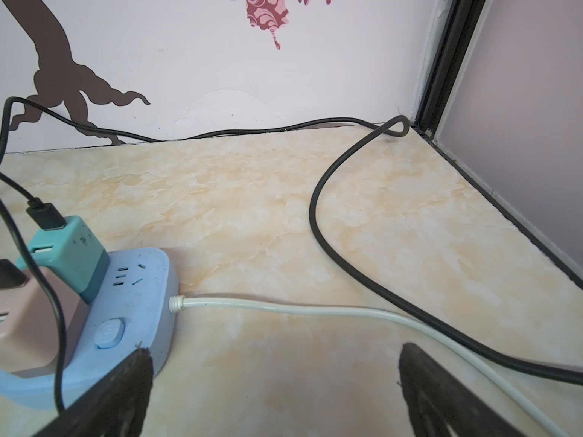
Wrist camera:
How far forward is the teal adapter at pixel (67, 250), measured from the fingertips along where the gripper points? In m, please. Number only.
0.073
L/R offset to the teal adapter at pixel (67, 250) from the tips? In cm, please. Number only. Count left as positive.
+13.5
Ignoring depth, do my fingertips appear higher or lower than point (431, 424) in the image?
higher
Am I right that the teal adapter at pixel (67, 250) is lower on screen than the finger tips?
no
